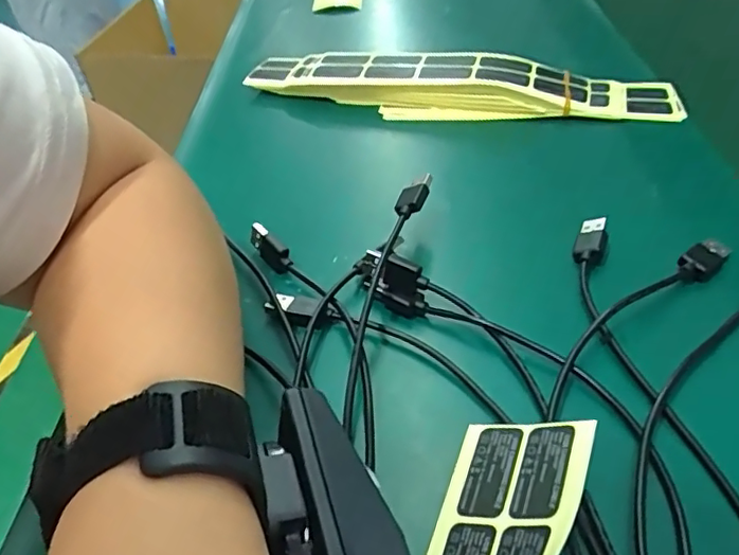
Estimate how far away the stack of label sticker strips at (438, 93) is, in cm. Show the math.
Endpoints: (244, 85), (674, 88)
Physical size ≈ 31.2 cm
Size in the image = √((674 - 244)² + (88 - 85)²) = 430 px
Focal length ≈ 600 px
Depth = focal length × physical size / size in the image = 600 × 31.2 / 430 = 43.5 cm
